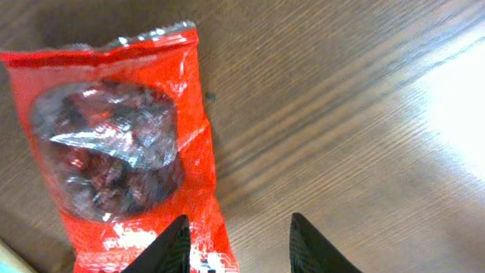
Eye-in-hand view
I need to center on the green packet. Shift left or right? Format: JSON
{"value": "left"}

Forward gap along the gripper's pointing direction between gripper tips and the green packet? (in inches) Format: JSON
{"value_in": 2.0}

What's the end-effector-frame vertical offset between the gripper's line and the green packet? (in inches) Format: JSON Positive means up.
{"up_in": -3.4}

